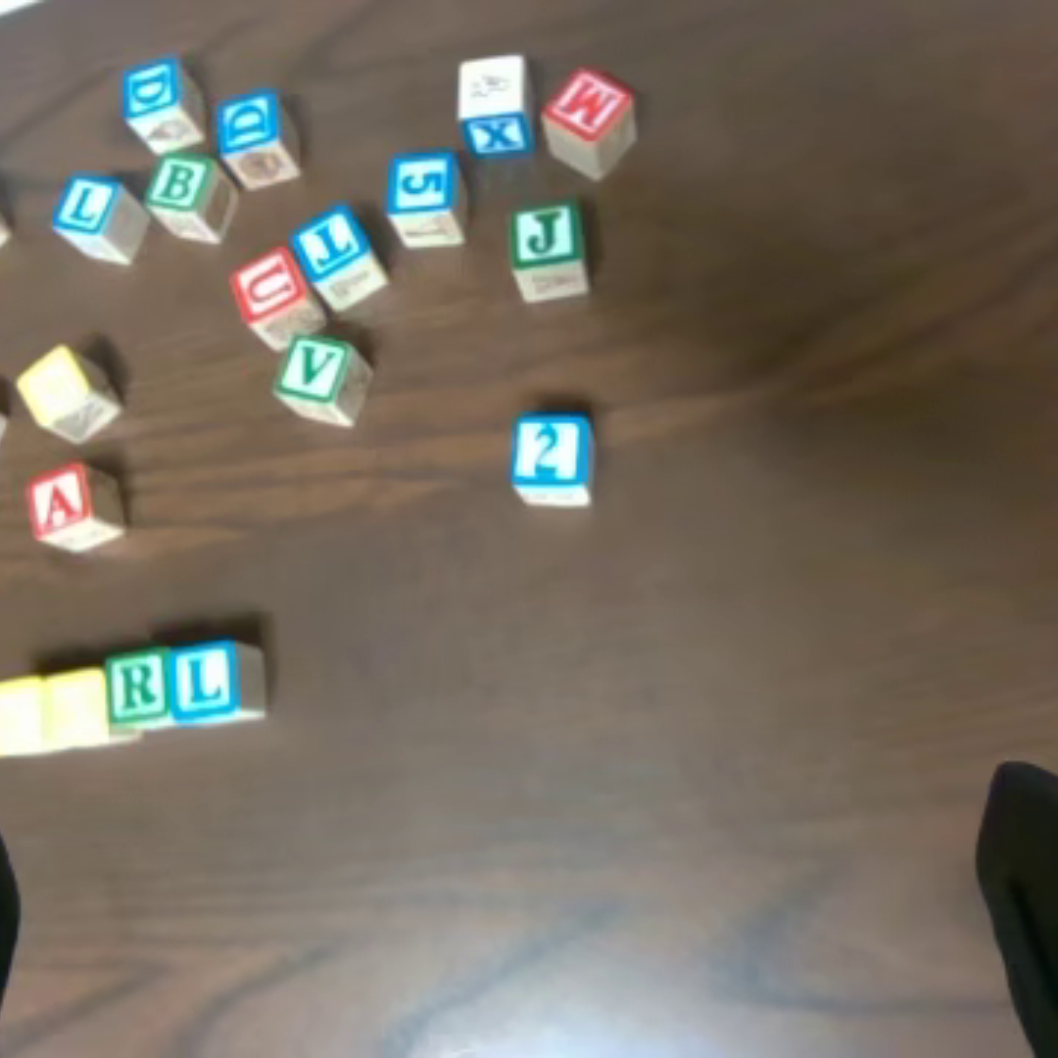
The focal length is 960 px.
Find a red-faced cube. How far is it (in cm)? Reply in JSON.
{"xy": [74, 501], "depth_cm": 43.1}
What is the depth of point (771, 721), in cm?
37.0
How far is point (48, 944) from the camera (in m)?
0.42
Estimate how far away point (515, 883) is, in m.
0.38
